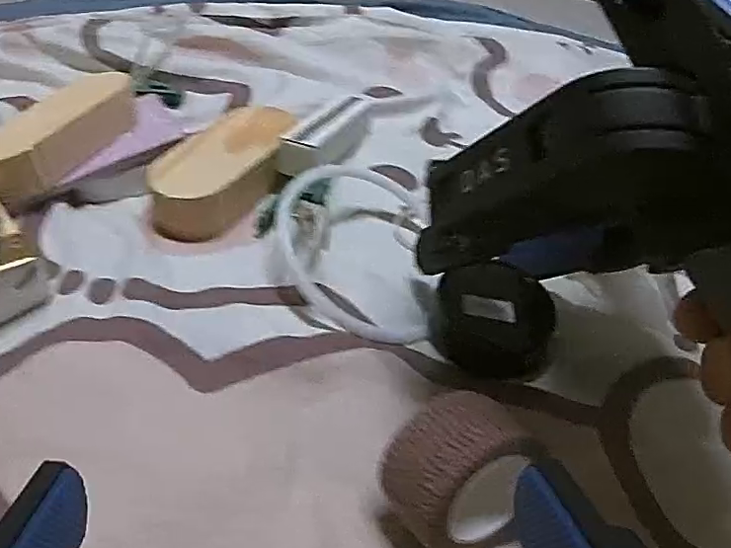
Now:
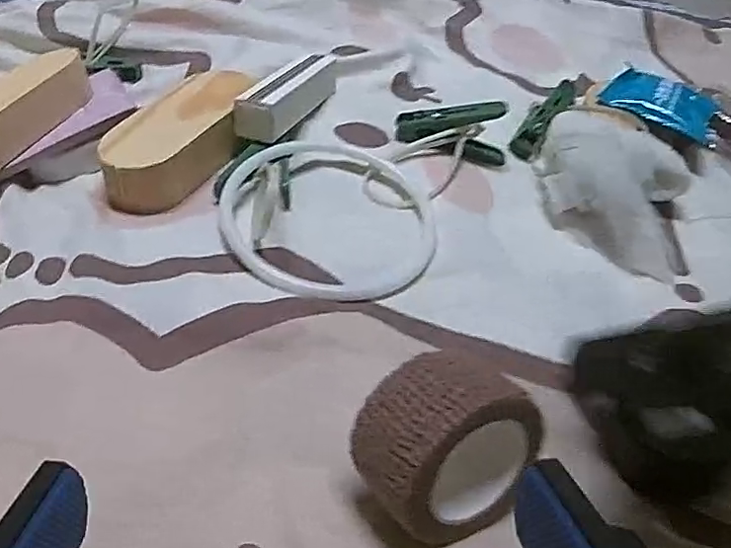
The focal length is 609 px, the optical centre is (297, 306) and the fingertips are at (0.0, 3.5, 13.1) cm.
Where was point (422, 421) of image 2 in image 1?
[444, 456]
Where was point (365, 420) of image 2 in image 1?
[394, 453]
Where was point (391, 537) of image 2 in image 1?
out of view
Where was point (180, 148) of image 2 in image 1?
[228, 182]
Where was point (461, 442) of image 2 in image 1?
[476, 474]
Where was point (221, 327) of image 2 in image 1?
[266, 356]
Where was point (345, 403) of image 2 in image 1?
[377, 433]
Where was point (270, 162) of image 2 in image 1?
[310, 200]
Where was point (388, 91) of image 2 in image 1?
[419, 135]
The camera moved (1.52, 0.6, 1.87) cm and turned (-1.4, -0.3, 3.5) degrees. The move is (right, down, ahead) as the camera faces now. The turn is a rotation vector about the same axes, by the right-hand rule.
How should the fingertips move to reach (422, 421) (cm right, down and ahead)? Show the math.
In image 1: (444, 456)
Lens distortion: too large to triangulate
Depth by eye ~ 12.8 cm
Right of the camera = (x - centre x) * depth / focal length = (422 - 297) * 12.8 / 609 = 2.6 cm
Down from the camera = (y - centre y) * depth / focal length = (421 - 306) * 12.8 / 609 = 2.4 cm
Offset = (right, down, depth) - fingertips = (2.6, 2.4, 12.8) - (0.0, 3.5, 13.1) = (2.6, -1.1, -0.3) cm
Between the fingers? maybe
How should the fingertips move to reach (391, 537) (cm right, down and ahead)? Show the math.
In image 1: out of view, so can't triangulate
Depth by eye ~ 14.3 cm
Right of the camera ~ 2.4 cm
Down from the camera ~ 5.8 cm
Offset = (right, down, depth) - fingertips = (2.4, 5.8, 14.3) - (0.0, 3.5, 13.1) = (2.4, 2.3, 1.2) cm
Between the fingers? no
